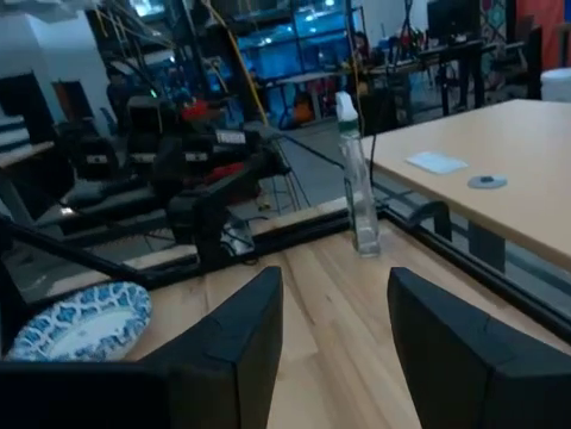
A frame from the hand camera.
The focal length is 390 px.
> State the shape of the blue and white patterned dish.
Oval with a scalloped edge
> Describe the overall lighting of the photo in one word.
Dim
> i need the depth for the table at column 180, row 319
roughly 2.0 ft
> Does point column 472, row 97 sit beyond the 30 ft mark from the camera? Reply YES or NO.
NO
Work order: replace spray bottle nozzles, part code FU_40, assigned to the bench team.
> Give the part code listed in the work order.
FU_40
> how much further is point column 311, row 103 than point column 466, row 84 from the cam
roughly 3.0 ft
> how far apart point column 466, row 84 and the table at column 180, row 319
roughly 15.2 ft
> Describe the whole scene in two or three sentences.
A wooden work surface with a black frame along its edges holds a patterned dish on the left and a clear spray bottle near the far corner. Dark robotic arm equipment stands behind it, and another light wood table is on the right. The background is a cluttered workshop or lab with desks, monitors and blue-tinted windows or panels.
